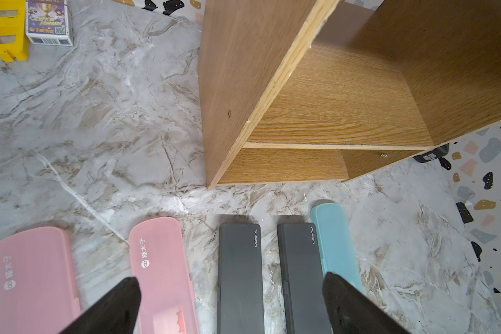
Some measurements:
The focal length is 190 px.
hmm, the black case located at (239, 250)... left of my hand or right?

right

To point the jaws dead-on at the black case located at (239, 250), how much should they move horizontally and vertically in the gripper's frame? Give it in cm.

1 centimetre right and 15 centimetres down

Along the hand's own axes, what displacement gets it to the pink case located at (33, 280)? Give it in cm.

25 centimetres left, 13 centimetres down and 10 centimetres forward

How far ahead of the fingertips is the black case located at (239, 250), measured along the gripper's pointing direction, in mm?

about 159 millimetres

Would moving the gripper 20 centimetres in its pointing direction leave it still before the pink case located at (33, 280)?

no

